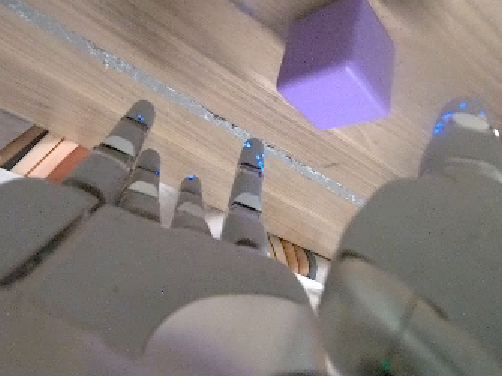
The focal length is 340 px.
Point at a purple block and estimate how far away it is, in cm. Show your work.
Location: (334, 81)
Edge pixels: (309, 14), (362, 121)
Span in the image = √((362 - 309)² + (121 - 14)²) = 119 px
Physical span ≈ 5.5 cm
Distance = focal length × physical span / span in the image = 340 × 5.5 / 119 = 15.7 cm
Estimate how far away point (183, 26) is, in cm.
20.3
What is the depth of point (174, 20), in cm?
20.2
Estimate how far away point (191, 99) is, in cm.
27.6
